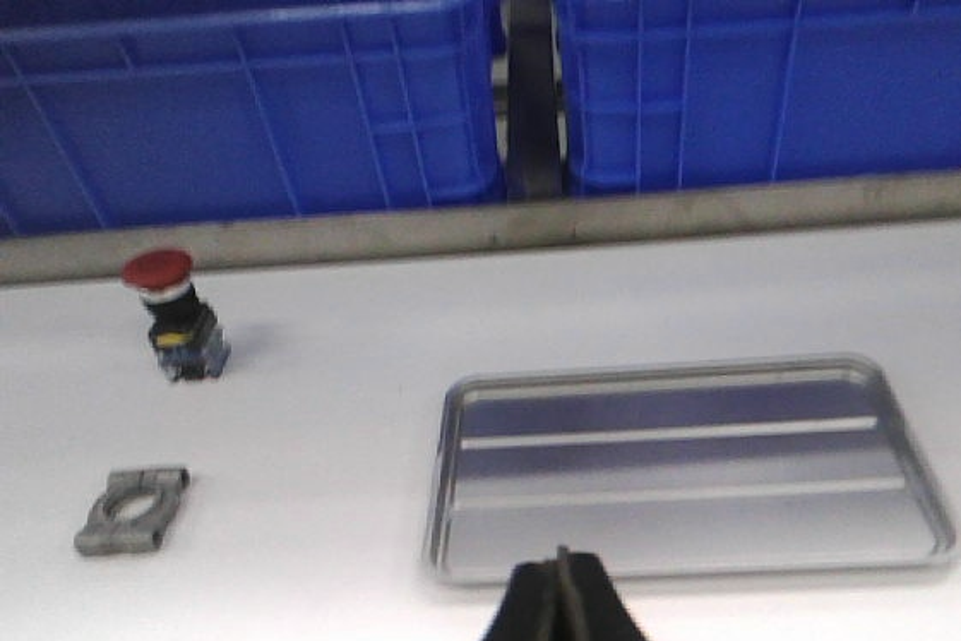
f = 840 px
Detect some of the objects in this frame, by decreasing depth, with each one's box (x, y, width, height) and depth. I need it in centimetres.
1. blue plastic bin: [0, 0, 502, 237]; 54.1 cm
2. red and black knob: [122, 249, 108, 131]; 48.6 cm
3. silver metal tray: [427, 356, 527, 228]; 41.4 cm

